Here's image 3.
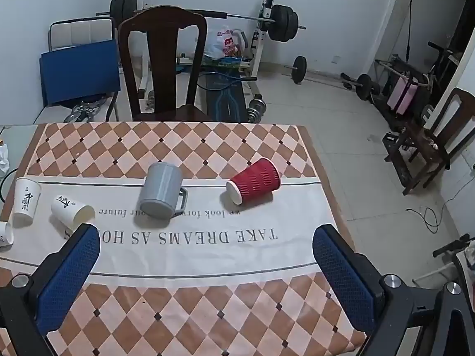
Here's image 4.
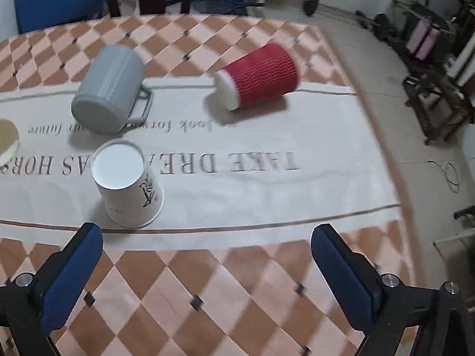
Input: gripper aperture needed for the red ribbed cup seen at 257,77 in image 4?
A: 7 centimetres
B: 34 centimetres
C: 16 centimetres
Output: A
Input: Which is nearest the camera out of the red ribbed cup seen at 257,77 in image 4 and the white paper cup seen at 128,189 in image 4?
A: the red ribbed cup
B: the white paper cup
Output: B
